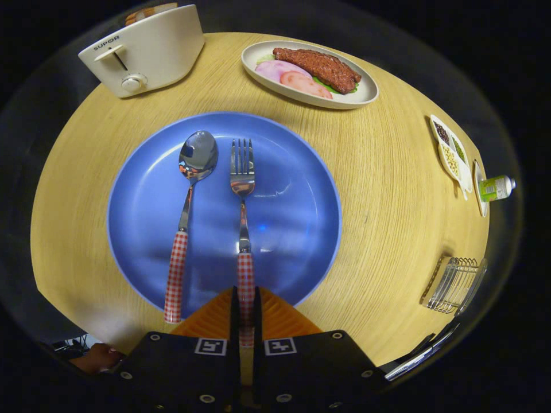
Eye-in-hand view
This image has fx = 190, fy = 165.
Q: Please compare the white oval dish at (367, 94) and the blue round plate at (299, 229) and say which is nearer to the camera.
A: It looks like the blue round plate is nearer.
